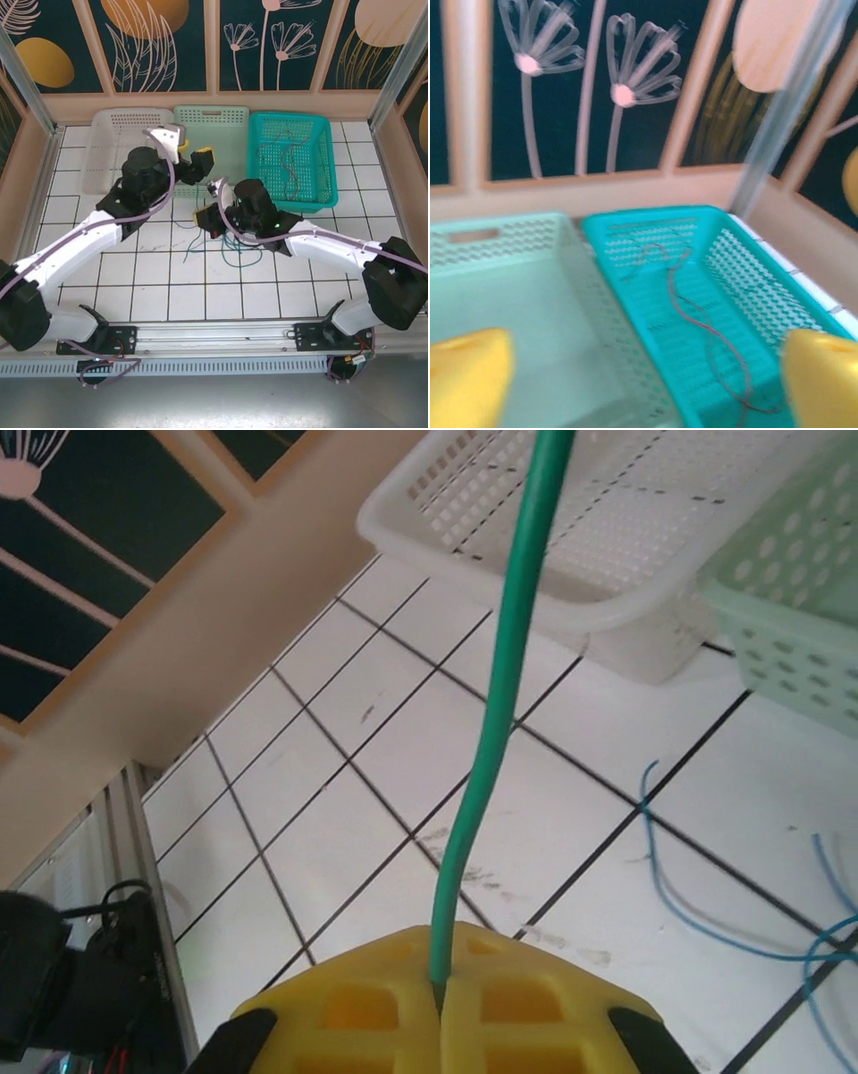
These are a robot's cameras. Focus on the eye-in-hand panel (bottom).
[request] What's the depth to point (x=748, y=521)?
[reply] About 215 millimetres.
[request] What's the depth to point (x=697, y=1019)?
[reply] About 215 millimetres.
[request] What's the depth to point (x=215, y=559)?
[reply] About 558 millimetres.
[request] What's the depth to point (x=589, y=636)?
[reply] About 276 millimetres.
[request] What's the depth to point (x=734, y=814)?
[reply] About 247 millimetres.
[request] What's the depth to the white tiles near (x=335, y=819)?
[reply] About 386 millimetres.
